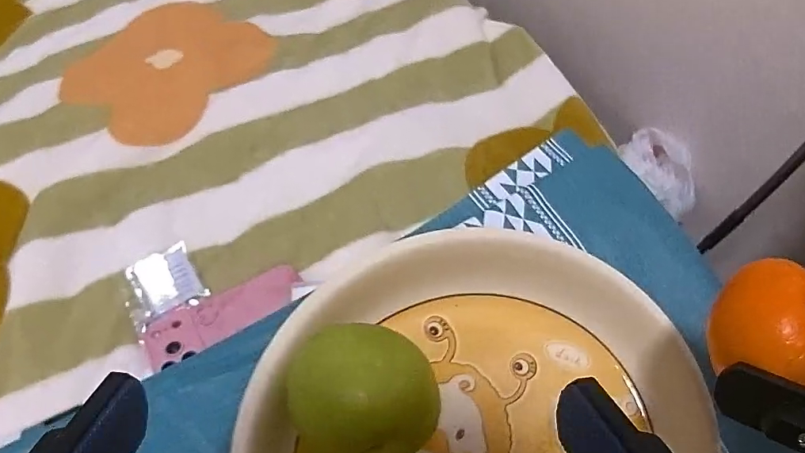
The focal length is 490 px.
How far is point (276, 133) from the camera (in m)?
0.53
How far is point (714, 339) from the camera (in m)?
0.13
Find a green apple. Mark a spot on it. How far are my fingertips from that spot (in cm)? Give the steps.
Where the fingertips would meet: at (353, 366), depth ≈ 13.1 cm
Green apple: at (364, 399), depth ≈ 14.5 cm
Ahead = object depth − fingertip depth = 14.5 − 13.1 = 1.4 cm
Right of the fingertips ≈ 0.3 cm
Down from the fingertips ≈ 1.5 cm
Total distance = √(ahead² + right² + down²) = √(1.4² + 0.3² + 1.5²) = 2.1 cm
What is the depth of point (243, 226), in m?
0.47
